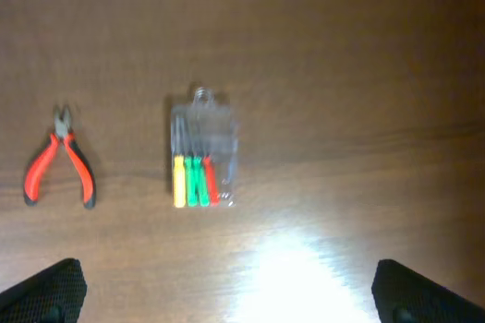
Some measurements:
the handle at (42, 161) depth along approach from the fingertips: 216 mm
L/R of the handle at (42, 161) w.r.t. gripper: Left
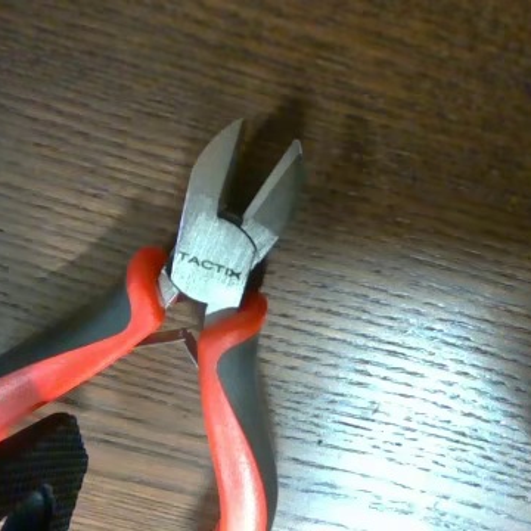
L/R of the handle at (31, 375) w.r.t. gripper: Left
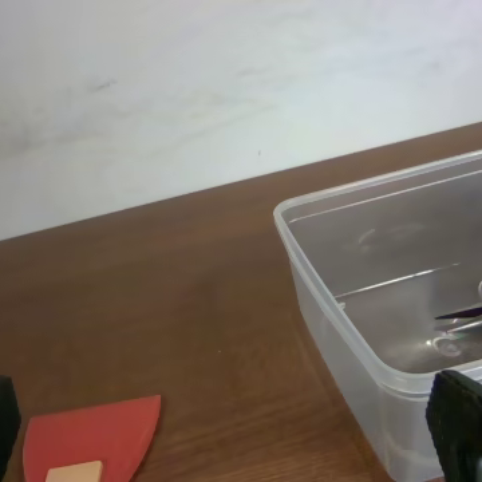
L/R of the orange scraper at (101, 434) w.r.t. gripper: Left
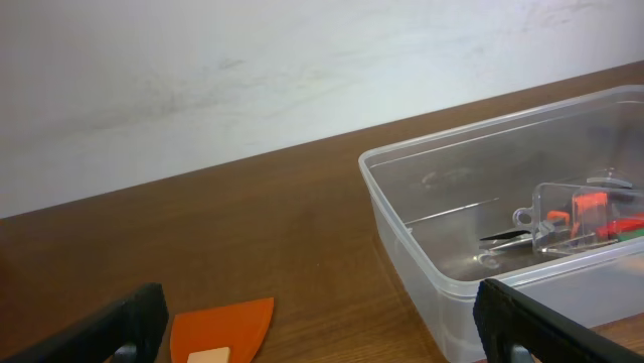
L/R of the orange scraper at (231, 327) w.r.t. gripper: Left
